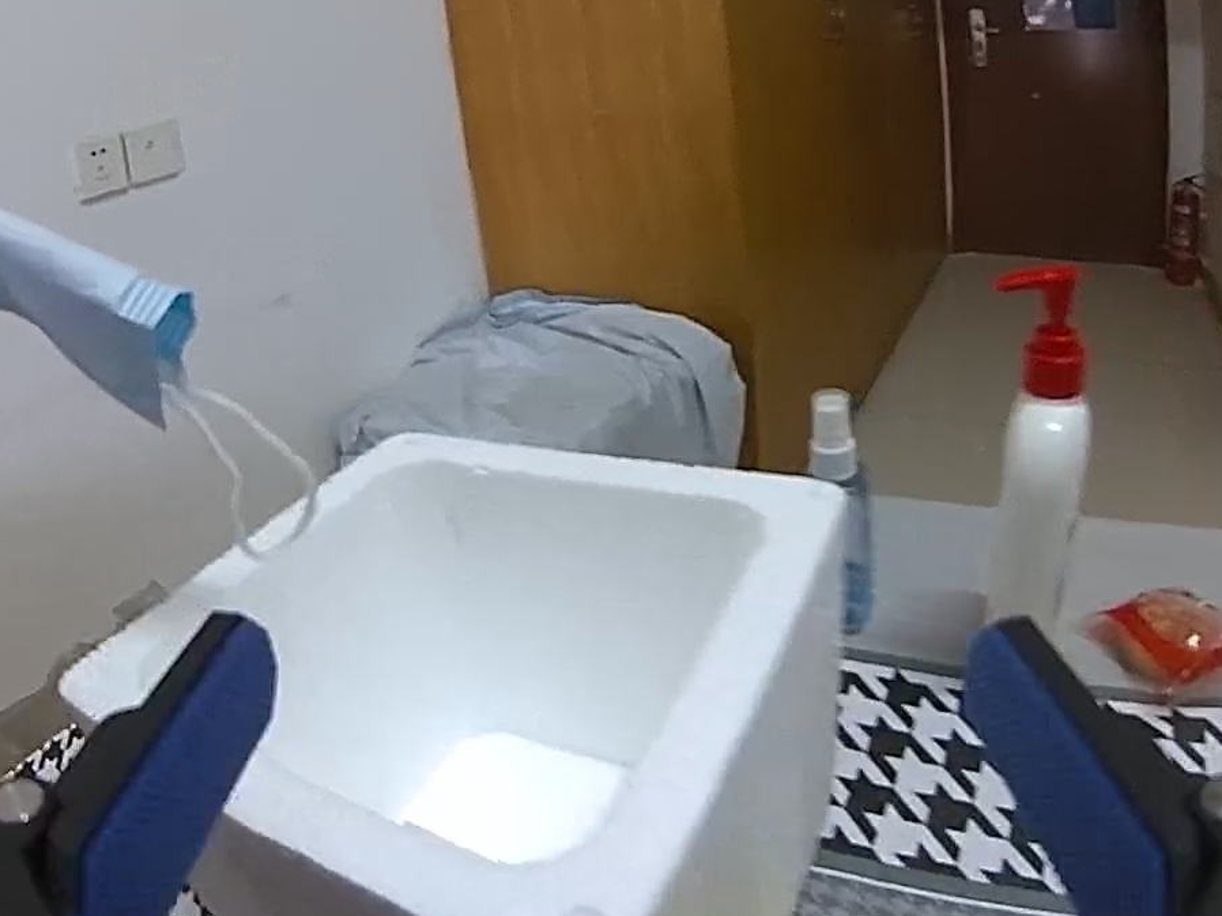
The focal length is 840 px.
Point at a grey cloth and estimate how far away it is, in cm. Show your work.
Position in the image: (561, 372)
Edges: (403, 374), (741, 380)
Span in the image = sqrt((741 - 403)^2 + (380 - 374)^2) = 338 px
True span ≈ 61.8 cm
Distance = focal length * true span / span in the image = 840 * 61.8 / 338 = 153.6 cm
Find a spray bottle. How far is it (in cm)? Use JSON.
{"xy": [1044, 440], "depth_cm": 30.9}
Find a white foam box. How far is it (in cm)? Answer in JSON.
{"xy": [523, 821], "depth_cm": 29.8}
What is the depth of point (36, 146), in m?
0.89
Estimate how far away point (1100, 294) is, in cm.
296.1
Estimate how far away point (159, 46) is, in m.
1.03
